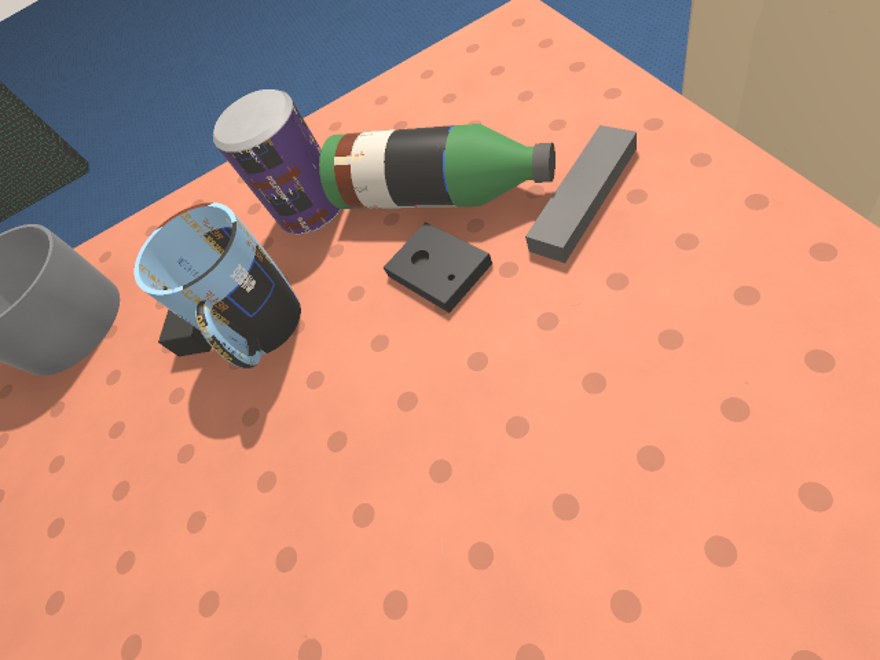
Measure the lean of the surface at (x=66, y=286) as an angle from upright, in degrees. Approx. 3°.
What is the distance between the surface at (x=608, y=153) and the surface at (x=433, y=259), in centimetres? Approx. 16 cm.
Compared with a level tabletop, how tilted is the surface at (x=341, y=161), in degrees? Approx. 31°.
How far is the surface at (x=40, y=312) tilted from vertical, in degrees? Approx. 2°.
